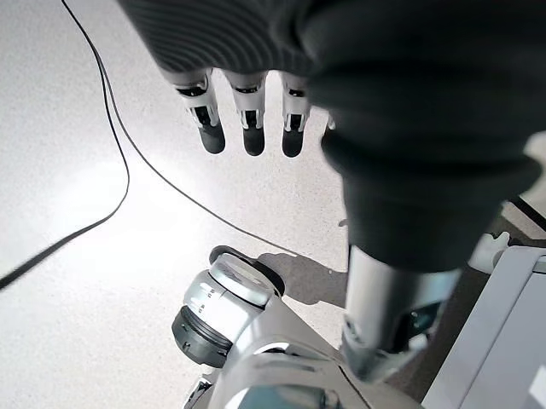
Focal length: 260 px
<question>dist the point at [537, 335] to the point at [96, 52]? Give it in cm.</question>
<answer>103.3</answer>
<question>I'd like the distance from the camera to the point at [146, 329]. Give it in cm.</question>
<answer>58.5</answer>
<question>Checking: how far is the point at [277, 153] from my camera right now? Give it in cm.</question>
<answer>65.5</answer>
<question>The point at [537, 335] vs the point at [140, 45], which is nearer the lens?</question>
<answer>point at [537, 335]</answer>
